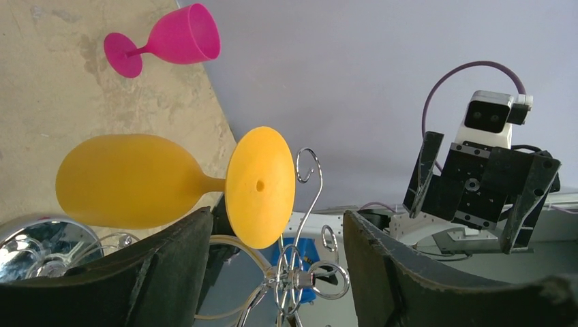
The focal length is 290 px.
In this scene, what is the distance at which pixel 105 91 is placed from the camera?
459 mm

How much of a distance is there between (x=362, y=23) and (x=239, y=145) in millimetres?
611

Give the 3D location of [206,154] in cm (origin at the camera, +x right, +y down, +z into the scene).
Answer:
(-20.8, -2.8, 70.0)

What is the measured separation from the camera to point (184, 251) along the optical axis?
106 mm

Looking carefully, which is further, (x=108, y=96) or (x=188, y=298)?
(x=108, y=96)

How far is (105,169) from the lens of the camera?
20.1cm

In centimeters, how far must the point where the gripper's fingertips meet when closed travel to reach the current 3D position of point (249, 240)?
2.9

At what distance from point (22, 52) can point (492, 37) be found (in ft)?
2.665

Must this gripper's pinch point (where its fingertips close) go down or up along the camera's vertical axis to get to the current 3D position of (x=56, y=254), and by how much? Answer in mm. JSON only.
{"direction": "down", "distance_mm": 81}

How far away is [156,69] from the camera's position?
0.571 m

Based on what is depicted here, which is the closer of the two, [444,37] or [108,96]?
[108,96]

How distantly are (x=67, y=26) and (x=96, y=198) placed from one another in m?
0.353

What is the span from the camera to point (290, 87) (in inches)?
30.54

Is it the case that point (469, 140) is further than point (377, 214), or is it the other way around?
point (377, 214)

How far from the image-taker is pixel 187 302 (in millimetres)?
110

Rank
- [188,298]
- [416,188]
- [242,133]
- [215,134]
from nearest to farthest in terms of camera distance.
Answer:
[188,298] < [416,188] < [215,134] < [242,133]

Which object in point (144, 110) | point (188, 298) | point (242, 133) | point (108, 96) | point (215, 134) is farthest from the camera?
point (242, 133)

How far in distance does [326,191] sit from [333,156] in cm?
14.4

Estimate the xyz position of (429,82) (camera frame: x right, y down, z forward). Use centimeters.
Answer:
(32.5, -20.0, 69.7)

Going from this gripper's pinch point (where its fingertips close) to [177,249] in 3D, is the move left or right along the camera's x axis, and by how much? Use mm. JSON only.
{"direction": "left", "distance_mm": 31}

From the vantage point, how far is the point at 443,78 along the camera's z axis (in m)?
0.647

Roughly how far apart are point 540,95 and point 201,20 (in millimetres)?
743

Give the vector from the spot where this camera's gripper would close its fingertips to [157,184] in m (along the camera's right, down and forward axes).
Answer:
(-0.086, -0.012, 0.051)

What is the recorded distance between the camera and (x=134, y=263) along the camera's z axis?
7.9 centimetres

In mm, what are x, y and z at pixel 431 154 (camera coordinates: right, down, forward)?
(157, -13, 332)

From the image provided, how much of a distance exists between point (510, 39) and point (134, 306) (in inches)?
31.28

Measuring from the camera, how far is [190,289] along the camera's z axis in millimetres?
112
